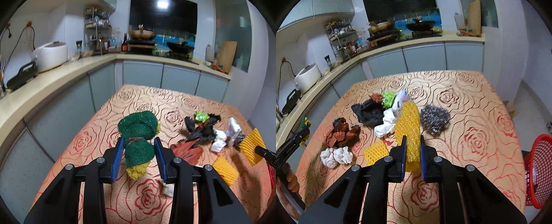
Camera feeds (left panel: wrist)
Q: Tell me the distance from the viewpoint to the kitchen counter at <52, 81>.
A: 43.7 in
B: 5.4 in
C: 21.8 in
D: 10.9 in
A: D
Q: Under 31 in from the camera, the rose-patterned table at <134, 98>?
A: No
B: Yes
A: B
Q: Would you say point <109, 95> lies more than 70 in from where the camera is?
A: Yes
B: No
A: B
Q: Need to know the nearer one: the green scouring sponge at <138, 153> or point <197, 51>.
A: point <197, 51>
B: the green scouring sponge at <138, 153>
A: B
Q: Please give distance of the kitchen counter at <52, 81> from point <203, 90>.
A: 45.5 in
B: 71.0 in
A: A
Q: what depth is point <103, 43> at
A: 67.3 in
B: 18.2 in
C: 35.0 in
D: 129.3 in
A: C
